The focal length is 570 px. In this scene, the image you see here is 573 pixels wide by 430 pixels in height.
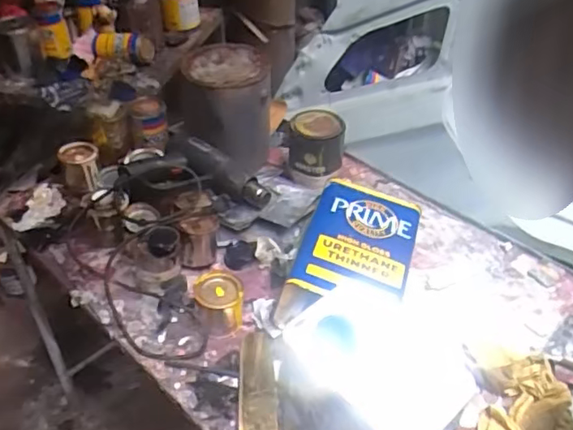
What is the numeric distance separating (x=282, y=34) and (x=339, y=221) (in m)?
1.145

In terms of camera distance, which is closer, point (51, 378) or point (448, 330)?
point (448, 330)

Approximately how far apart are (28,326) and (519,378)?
1.496 m

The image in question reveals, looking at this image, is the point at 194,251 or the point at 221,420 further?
the point at 194,251

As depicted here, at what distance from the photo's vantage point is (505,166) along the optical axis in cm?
197.6

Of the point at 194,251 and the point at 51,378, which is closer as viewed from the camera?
the point at 194,251

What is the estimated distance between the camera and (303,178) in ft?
3.601

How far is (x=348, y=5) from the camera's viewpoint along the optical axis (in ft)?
5.791

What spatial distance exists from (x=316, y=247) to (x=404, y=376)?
0.760 feet

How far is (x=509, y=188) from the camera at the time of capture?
2.013 meters

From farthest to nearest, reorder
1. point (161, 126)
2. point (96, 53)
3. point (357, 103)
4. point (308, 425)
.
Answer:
1. point (357, 103)
2. point (96, 53)
3. point (161, 126)
4. point (308, 425)

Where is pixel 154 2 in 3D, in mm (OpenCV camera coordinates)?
(-376, -607, 1621)

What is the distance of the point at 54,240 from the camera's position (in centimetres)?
102.4

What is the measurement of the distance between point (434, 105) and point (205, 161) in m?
0.822

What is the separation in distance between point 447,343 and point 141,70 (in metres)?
1.039

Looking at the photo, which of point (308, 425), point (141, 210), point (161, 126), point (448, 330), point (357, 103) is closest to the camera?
point (308, 425)

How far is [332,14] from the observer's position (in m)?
1.831

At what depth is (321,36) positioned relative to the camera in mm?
1799

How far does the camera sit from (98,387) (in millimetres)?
1588

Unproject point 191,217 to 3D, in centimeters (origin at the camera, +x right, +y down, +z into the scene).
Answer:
(-16.0, 0.5, 95.7)

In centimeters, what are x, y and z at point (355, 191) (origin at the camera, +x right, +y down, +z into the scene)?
(11.3, -3.9, 92.3)

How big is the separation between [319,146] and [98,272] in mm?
443

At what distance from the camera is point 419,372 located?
83.0 cm
